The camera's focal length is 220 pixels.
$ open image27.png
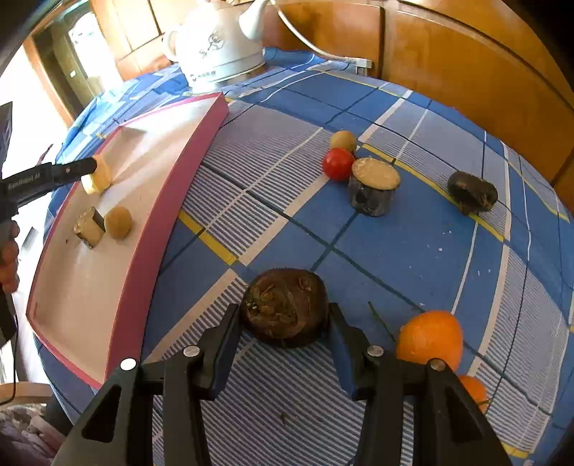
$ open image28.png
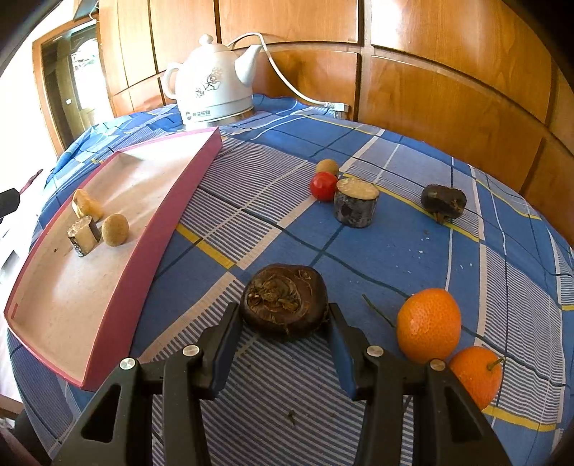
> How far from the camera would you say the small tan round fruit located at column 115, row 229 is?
14.1 cm.
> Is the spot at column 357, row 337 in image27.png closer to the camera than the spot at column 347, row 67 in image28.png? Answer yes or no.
Yes.
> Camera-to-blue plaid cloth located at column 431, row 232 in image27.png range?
13.6 cm.
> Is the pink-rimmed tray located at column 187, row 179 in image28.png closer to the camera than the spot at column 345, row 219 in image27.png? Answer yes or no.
No.
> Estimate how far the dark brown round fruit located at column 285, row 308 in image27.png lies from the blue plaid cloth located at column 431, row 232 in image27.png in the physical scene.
12.1 cm.
